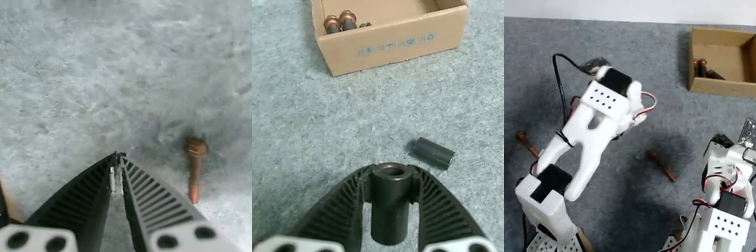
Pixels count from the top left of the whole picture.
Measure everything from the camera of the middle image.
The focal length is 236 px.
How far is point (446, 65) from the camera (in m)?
0.27
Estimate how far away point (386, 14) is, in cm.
31.2
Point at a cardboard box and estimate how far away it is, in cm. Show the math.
Pixel: (392, 42)
Endpoints: (315, 37), (461, 37)
Size in the image = 461 − 315 = 146 px
Real size ≈ 15.4 cm
Distance from the camera = focal length × real size ÷ size in the image = 236 × 15.4 ÷ 146 = 24.9 cm
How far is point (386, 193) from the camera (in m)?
0.11
